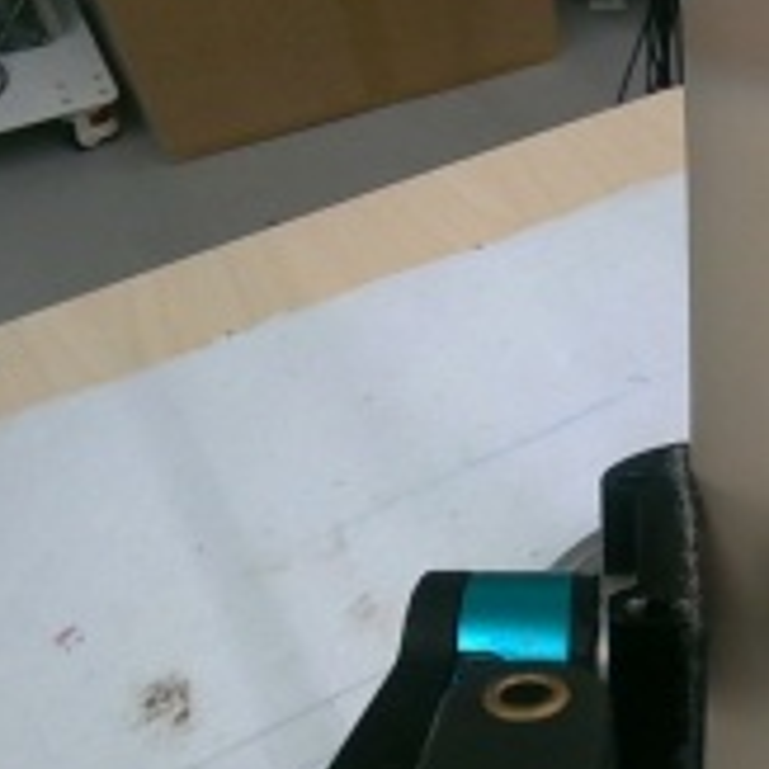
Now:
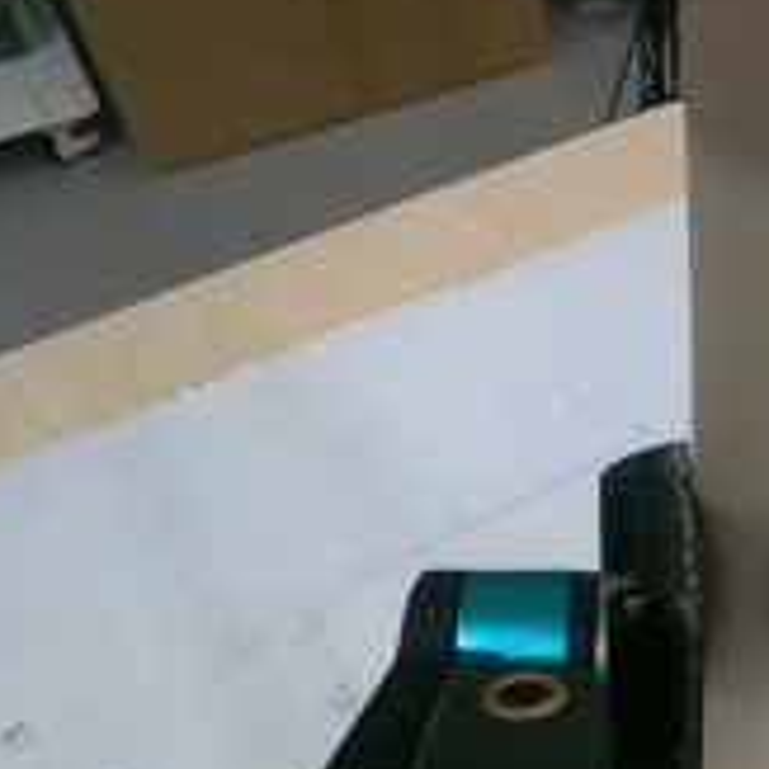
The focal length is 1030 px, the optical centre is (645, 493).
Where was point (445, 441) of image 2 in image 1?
[458, 387]
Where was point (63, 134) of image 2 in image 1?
[83, 121]
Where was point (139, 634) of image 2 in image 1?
[177, 552]
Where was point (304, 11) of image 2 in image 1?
[320, 5]
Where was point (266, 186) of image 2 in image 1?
[280, 175]
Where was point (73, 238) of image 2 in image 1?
[91, 222]
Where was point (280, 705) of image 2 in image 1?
[306, 614]
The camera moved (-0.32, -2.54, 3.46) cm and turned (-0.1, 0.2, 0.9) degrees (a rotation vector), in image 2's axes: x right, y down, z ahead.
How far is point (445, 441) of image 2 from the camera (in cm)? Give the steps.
Same point in image 1: (458, 387)
Lens distortion: small
Corrected for the turn = (458, 387) rotated by (0.1, -0.2, -0.9) degrees = (453, 388)
Disparity in y = 388 - 441 = -53 px
Pixels from centre = 388 - 493 = -105 px
Depth = (focal length * move down - pixels from centre * move ahead) / disparity = (1030 * (-2.54) - (-105) * 3.46) / (-53) = (-2616.2 - (-363.3)) / (-53) = -2252.9 / (-53) = 42.5 cm
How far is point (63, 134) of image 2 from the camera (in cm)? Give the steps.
Same point in image 1: (83, 121)
Lens distortion: small
Corrected for the turn = (83, 121) rotated by (0.1, -0.2, -0.9) degrees = (72, 127)
Disparity in x = 72 - 63 = 9 px, too small to triangulate
Depth ~ 172.8 cm
